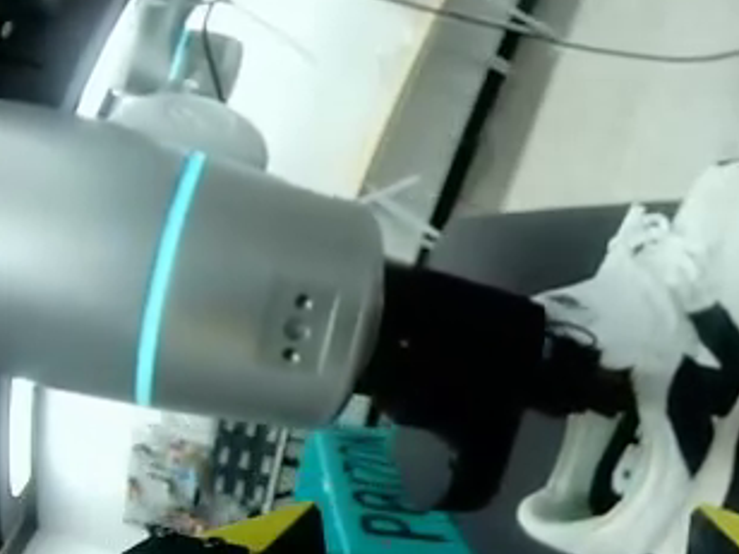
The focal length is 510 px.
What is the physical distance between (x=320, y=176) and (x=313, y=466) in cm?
254.5

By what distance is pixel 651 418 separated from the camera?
238mm

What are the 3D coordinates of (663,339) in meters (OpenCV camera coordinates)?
(0.159, 0.033, 0.242)

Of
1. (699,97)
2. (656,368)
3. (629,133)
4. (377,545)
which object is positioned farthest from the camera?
(629,133)

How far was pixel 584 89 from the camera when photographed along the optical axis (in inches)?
87.08

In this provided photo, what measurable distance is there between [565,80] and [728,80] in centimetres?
125.7

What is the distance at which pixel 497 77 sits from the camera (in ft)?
10.987

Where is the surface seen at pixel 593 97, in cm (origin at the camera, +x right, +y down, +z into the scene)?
(99.4, -86.8, 209.7)

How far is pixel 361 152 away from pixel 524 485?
264.4 cm

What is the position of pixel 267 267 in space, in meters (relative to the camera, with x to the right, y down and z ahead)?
(-0.032, -0.003, 0.156)

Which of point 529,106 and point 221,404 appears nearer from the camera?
point 221,404

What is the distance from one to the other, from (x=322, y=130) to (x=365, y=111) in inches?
11.95

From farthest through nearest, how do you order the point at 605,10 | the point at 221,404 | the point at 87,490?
the point at 87,490 > the point at 605,10 > the point at 221,404

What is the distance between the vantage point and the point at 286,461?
2988mm

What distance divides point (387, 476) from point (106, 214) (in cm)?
62.9

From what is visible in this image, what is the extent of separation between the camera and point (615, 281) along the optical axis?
0.262m

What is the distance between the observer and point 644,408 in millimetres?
242

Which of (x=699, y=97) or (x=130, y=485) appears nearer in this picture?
(x=699, y=97)

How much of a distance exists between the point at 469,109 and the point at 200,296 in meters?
3.465

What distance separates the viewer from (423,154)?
331.2cm

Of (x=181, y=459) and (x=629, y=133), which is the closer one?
(x=629, y=133)

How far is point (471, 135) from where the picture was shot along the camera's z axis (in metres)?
3.361

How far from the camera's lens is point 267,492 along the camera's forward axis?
2885 millimetres
